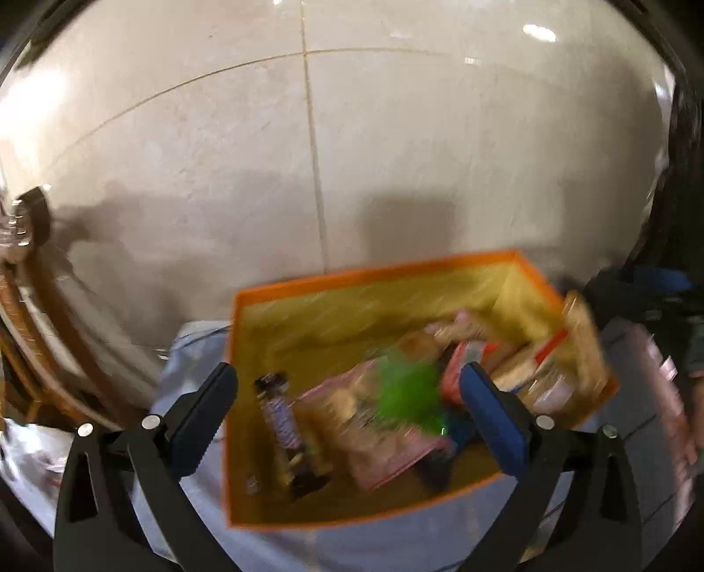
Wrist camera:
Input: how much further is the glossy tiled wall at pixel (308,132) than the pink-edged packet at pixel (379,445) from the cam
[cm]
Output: How much farther the glossy tiled wall at pixel (308,132) is than the pink-edged packet at pixel (379,445) from the camera: 3.8 cm.
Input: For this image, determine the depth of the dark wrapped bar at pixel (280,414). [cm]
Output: From the look of it, the dark wrapped bar at pixel (280,414) is 19.0 cm from the camera.
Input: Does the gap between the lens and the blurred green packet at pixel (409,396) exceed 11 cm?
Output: yes
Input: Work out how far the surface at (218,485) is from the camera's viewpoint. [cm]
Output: The distance from the camera to the surface at (218,485) is 20.5 cm.
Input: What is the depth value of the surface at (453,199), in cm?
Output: The distance from the camera to the surface at (453,199) is 26.4 cm.
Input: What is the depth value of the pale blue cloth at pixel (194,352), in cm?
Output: The depth of the pale blue cloth at pixel (194,352) is 33.0 cm.
